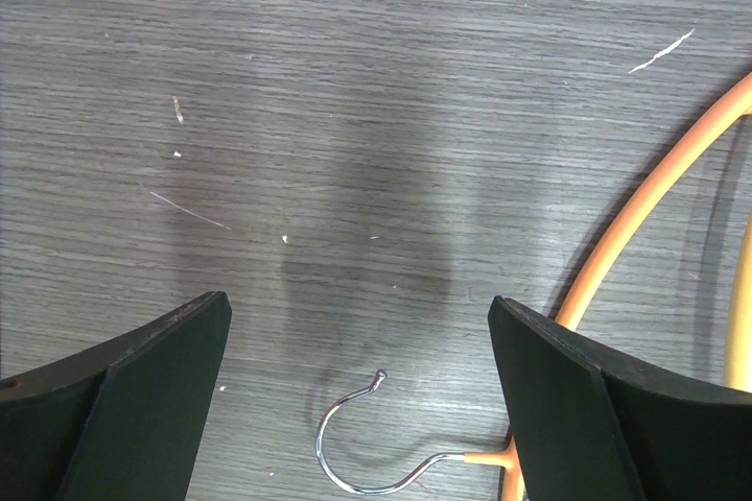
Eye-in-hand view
Prompt: Is the metal hook less than 19 centimetres from where the fingers end?
Response: Yep

